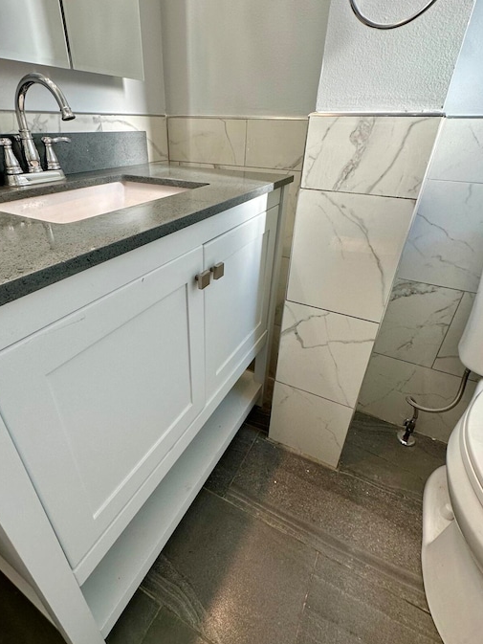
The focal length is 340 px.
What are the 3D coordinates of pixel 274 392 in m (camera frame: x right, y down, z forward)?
(0.12, 0.25, 1.24)

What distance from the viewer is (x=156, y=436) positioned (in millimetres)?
728

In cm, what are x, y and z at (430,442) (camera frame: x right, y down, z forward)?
(71, 45, 134)

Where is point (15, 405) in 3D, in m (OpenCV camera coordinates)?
(-0.28, 0.10, 0.40)

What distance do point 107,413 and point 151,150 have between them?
1.04 meters

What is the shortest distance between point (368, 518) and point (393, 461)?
0.83 ft

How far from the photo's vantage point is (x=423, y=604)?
913 mm

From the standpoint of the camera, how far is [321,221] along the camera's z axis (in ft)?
3.02

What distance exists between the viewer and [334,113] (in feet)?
2.59

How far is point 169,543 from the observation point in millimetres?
983

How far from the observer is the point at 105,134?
3.31ft

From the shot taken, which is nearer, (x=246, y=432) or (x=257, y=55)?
(x=257, y=55)

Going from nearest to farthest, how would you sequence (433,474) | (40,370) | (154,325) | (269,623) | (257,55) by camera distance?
1. (40,370)
2. (154,325)
3. (269,623)
4. (257,55)
5. (433,474)

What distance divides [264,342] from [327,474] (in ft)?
1.67

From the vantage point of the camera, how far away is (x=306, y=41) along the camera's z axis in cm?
94

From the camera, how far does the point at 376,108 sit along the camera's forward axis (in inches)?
30.0

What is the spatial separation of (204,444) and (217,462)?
12 cm

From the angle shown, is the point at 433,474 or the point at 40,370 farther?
the point at 433,474

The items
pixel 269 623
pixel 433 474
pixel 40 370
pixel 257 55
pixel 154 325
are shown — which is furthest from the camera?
pixel 433 474

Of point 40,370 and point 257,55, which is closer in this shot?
point 40,370

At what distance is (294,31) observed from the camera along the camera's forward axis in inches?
37.2

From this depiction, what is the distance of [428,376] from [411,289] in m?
0.33

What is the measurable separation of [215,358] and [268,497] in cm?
54
